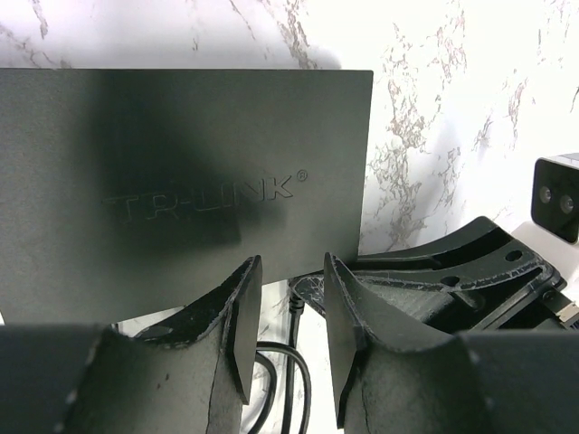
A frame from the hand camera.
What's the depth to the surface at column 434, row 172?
around 0.237m
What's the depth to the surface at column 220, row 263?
around 0.160m
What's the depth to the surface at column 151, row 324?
around 0.182m
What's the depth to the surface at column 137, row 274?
around 0.144m
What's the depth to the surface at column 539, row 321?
around 0.173m
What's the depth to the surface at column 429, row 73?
around 0.206m
